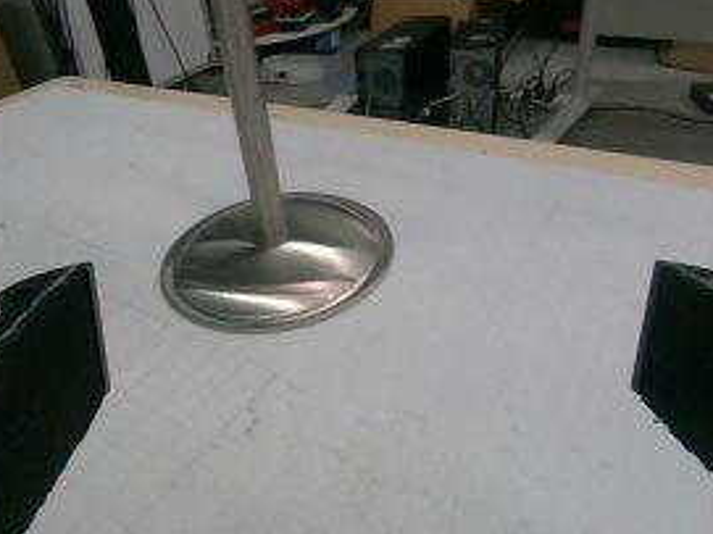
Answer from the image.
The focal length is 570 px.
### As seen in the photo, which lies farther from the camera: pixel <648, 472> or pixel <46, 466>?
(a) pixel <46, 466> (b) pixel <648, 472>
b

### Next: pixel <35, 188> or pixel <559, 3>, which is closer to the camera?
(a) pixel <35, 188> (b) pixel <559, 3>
a

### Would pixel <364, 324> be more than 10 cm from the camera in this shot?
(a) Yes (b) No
a

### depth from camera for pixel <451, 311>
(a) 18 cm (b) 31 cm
b

